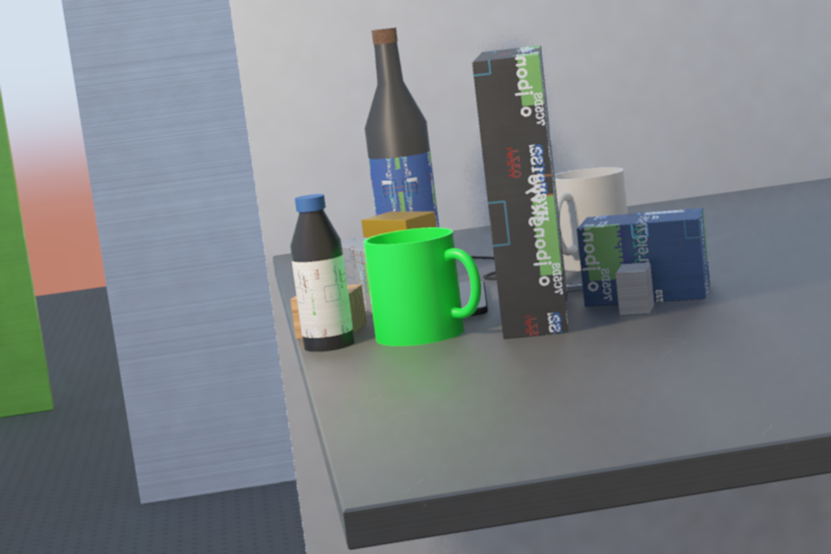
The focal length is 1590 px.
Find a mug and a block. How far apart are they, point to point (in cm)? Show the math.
Mug: pixel (418, 286), depth ≈ 156.5 cm
Block: pixel (634, 289), depth ≈ 158.3 cm
Offset across the image ≈ 21.5 cm
Depth offset = 158.3 - 156.5 = 1.8 cm
Straight-line distance = √(offset across the image² + depth offset²) = √(21.5² + 1.8²) = 21.6 cm
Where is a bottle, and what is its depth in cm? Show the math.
Pixel: (397, 138)
Opposite edges: (383, 28), (406, 210)
Apparent size = √((406 - 383)² + (210 - 28)²) = 183 px
True size ≈ 21.7 cm
Distance from the camera = focal length · true size / apparent size = 1590 · 21.7 / 183 = 188.5 cm
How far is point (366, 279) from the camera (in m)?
1.755
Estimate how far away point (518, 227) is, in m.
1.531
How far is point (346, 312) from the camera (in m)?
1.603
